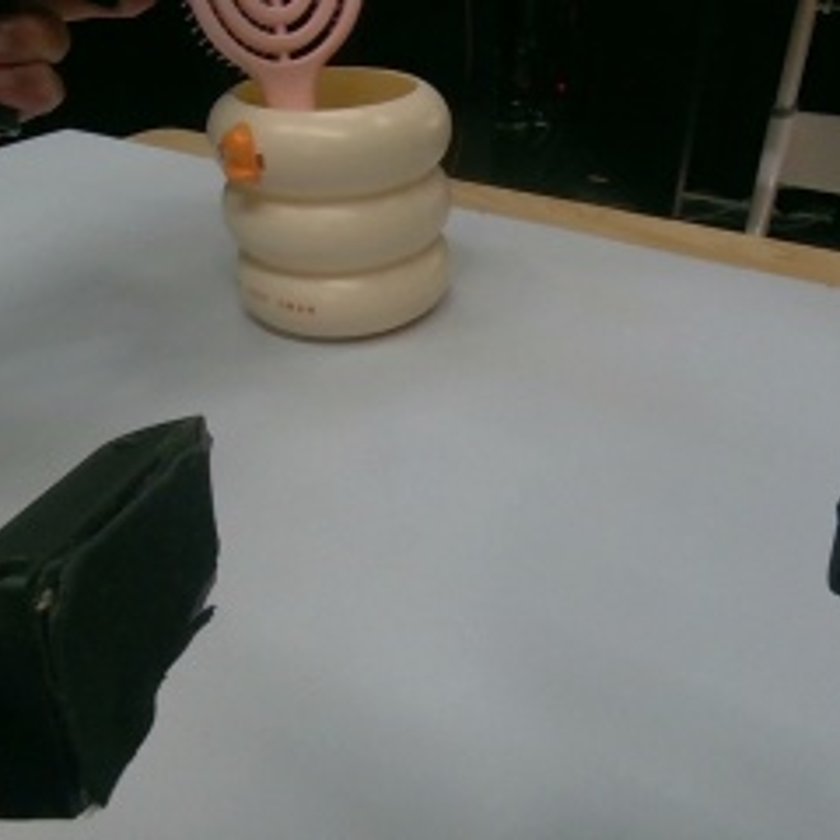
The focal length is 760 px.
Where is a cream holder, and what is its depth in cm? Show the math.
Position in the image: (337, 201)
Endpoints: (227, 222), (444, 184)
Size in the image = sqrt((444 - 227)^2 + (222 - 184)^2) = 220 px
True size ≈ 9.3 cm
Depth = focal length * true size / size in the image = 760 * 9.3 / 220 = 32.1 cm
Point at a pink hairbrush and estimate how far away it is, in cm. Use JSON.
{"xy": [274, 36], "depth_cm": 28.3}
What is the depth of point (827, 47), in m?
1.57
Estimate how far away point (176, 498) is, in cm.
8.4
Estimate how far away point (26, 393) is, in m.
0.31
